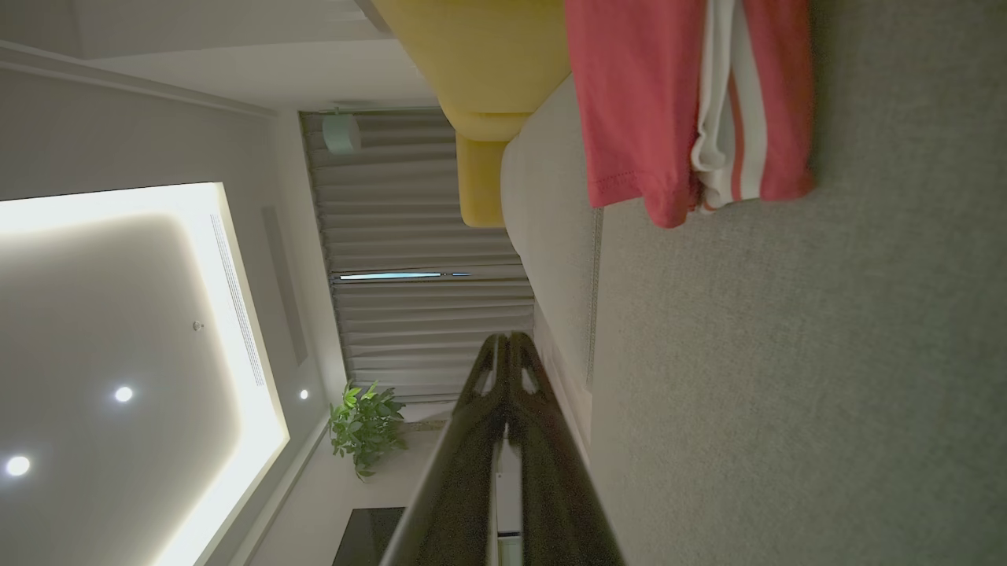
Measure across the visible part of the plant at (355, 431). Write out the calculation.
Actual size ≈ 57.9 cm
Edges: (330, 434), (397, 427)
Apparent size = sqrt((397 - 330)^2 + (434 - 427)^2) = 67 px
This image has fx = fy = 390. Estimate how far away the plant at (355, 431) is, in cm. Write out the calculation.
Distance from the camera = focal length * actual size / apparent size = 390 * 57.9 / 67 = 337.0 cm
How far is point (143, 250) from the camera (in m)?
2.180
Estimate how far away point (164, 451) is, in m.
2.308
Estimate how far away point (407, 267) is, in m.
3.793
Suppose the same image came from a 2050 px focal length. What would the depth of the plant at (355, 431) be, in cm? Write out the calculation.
Distance from the camera = focal length * actual size / apparent size = 2050 * 57.9 / 67 = 1771.6 cm
